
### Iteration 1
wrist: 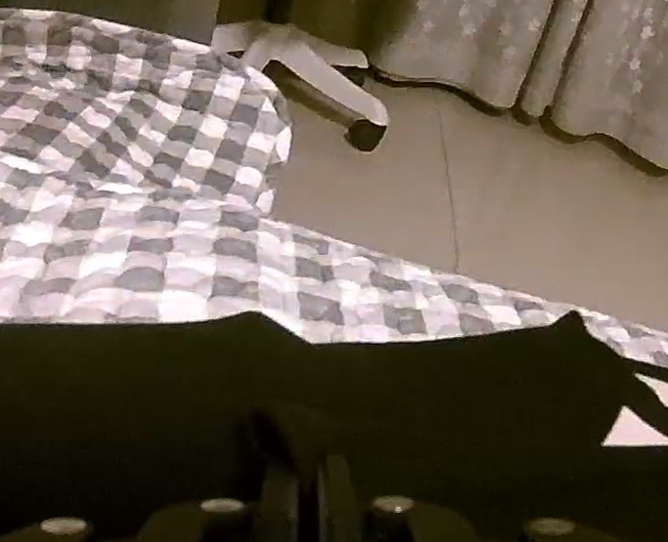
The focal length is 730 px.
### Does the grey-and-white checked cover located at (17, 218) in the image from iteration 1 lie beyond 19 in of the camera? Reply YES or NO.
NO

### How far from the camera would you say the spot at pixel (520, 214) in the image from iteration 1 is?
Looks like 51.8 in.


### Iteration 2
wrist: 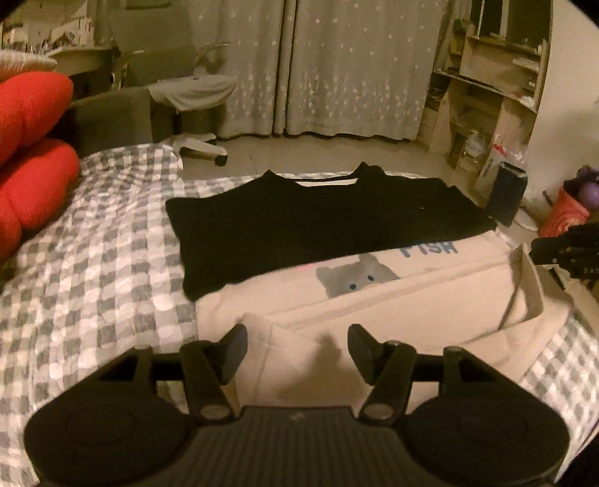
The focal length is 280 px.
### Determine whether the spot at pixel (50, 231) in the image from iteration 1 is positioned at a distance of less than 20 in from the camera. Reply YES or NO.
YES

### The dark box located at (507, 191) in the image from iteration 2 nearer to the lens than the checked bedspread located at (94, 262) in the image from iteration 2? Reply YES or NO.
NO

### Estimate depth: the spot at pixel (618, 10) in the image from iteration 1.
Estimated at 60.1 in.

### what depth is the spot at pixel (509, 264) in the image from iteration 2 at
Estimated at 10.7 in.

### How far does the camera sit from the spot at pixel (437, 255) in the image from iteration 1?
Looks like 43.9 in.

